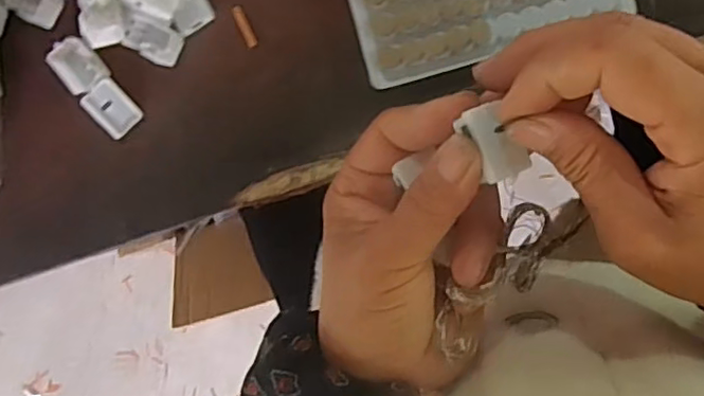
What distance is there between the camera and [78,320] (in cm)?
121.8

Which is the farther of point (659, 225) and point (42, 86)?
point (42, 86)

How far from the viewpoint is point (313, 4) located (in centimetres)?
32.6

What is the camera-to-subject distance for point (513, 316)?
0.985ft

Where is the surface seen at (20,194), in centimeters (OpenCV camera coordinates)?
(-17.6, -0.3, 36.9)

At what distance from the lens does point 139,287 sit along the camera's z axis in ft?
3.881

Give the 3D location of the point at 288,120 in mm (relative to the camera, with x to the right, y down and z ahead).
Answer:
(-32, -41, 341)

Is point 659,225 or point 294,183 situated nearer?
point 659,225

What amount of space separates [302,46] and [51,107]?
13.8cm

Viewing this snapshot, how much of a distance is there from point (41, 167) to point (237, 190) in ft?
0.350

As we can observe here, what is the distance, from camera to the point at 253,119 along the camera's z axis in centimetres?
34.6

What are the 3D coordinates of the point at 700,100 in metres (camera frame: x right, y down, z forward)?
(0.097, -0.027, 0.171)

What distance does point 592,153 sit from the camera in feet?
0.667

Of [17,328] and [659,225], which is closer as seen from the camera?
[659,225]

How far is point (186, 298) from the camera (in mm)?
906

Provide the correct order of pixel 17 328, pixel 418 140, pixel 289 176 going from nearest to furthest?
pixel 418 140 → pixel 289 176 → pixel 17 328

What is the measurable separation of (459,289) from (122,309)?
1.060m

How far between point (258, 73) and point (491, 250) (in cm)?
16.2

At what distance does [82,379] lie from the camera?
1.229 m

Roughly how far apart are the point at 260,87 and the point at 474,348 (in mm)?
173

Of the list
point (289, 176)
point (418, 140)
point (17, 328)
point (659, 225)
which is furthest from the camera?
point (17, 328)

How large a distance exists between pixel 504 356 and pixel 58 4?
0.934 ft

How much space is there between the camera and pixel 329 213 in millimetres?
275
